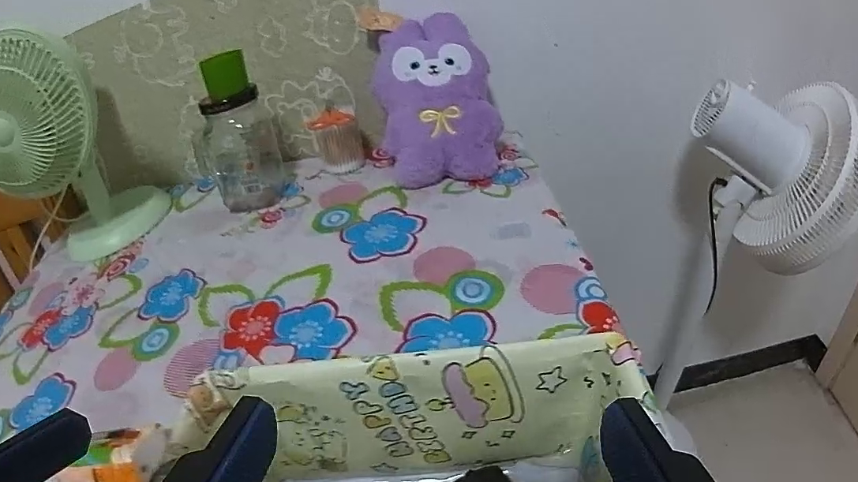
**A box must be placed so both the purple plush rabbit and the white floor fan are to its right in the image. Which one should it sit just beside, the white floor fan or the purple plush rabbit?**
The purple plush rabbit

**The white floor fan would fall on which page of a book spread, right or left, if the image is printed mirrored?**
Left

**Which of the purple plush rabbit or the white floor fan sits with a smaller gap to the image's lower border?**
The white floor fan

